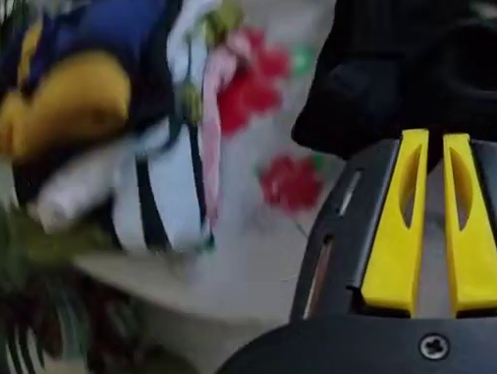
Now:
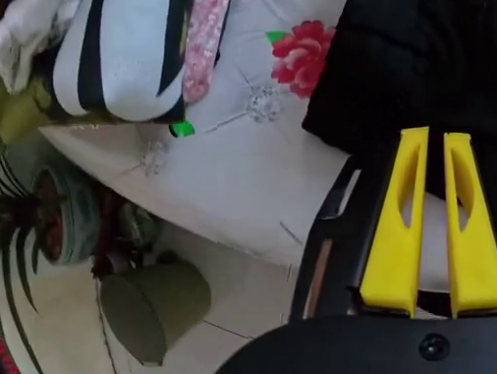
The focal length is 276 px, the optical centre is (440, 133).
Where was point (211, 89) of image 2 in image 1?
[221, 218]
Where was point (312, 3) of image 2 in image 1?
[280, 139]
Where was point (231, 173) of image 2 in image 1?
[250, 275]
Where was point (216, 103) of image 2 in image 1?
[228, 228]
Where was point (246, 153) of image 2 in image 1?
[258, 259]
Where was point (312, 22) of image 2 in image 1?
[283, 155]
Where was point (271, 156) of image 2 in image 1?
[277, 259]
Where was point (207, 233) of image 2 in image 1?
[237, 321]
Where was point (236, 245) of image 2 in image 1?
[261, 326]
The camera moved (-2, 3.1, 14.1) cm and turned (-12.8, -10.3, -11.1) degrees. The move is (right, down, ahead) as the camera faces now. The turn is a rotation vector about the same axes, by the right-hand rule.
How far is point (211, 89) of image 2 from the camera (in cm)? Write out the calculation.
Match in image 1: (221, 218)
Lens distortion: too large to triangulate
Depth by eye ≈ 22.5 cm
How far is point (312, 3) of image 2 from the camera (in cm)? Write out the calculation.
Match in image 1: (280, 139)
Lens distortion: too large to triangulate
Depth by eye ≈ 28.4 cm
